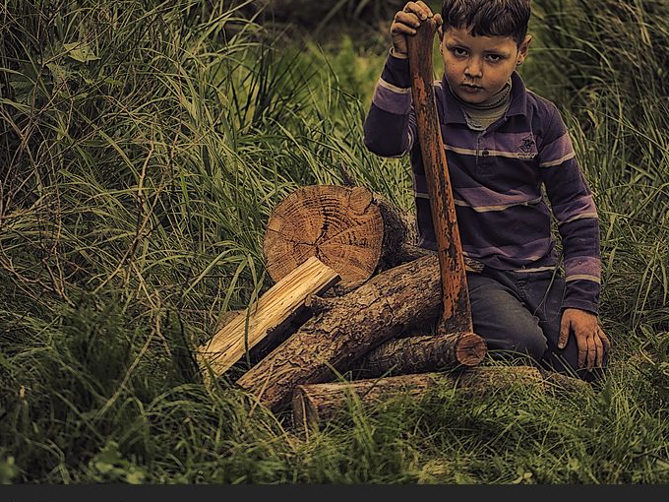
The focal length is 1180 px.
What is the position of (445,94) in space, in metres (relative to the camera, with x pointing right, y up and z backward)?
(0.34, 0.48, -3.60)

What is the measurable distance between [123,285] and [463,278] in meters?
1.00

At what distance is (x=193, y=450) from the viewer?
312 centimetres

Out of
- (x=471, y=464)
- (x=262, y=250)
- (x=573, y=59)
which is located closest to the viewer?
(x=471, y=464)

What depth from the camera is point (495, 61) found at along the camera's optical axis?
3.44 meters

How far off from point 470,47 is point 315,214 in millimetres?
689

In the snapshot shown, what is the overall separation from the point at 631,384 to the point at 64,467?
172cm

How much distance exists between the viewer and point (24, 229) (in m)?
3.74

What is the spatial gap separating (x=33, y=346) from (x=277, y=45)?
142 inches

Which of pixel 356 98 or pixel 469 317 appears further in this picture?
pixel 356 98

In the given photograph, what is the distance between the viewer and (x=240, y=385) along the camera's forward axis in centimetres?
328

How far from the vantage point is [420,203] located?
146 inches

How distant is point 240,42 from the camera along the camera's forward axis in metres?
4.87

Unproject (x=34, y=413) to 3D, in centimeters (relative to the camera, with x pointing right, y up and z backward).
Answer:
(-79, -43, -311)

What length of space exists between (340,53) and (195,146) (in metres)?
2.90

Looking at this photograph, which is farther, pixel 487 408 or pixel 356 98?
pixel 356 98

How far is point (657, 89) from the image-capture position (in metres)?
4.99

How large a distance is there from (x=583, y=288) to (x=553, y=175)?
0.36 metres

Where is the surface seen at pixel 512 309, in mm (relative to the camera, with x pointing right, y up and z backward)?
(548, -181, -3629)

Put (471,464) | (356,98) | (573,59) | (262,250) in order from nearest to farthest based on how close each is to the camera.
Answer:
(471,464) → (262,250) → (356,98) → (573,59)

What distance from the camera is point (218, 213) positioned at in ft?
13.1

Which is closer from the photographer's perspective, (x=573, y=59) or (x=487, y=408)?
(x=487, y=408)

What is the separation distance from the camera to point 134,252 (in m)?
3.42
